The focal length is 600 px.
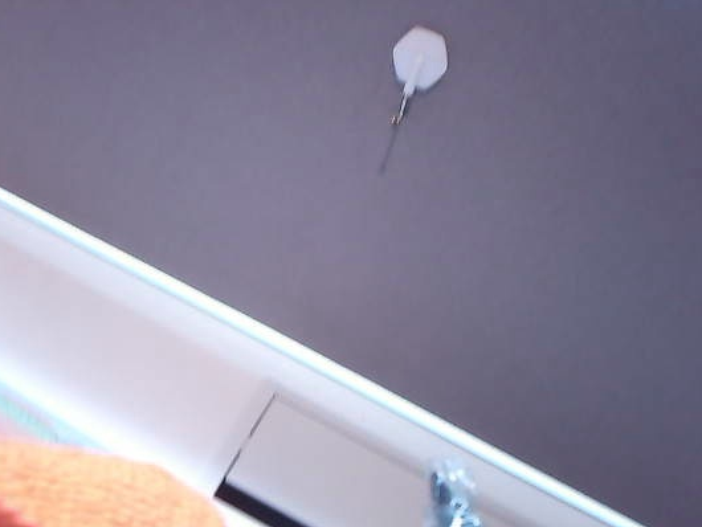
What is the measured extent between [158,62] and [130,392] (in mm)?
214

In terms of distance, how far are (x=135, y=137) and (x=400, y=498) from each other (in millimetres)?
303

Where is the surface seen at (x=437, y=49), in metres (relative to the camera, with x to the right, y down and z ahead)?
(0.047, -0.117, 0.327)

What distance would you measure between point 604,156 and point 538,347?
0.133 metres

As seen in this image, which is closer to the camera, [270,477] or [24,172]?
[270,477]

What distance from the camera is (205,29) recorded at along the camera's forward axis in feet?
1.184

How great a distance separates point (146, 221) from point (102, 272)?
68 mm

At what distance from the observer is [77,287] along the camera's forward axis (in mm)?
453

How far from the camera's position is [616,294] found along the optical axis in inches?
14.32

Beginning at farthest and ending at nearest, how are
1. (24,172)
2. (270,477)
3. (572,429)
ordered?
(24,172) > (572,429) > (270,477)

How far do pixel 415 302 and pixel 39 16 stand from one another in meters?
0.309

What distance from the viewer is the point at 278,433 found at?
41.4 cm

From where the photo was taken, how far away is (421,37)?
32.7 centimetres

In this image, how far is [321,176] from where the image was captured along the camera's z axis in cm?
38.4

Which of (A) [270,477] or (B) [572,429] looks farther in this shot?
(B) [572,429]

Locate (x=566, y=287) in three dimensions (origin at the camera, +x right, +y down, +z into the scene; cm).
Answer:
(13.2, 1.5, 37.1)

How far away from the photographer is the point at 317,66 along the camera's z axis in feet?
1.154

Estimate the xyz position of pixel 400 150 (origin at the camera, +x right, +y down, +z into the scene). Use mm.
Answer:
(30, -68, 361)

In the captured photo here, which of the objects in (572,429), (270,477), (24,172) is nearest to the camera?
(270,477)

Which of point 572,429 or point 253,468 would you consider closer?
point 253,468

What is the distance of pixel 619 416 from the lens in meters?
0.404

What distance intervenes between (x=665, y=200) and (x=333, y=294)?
215 mm

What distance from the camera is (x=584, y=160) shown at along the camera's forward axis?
0.333m
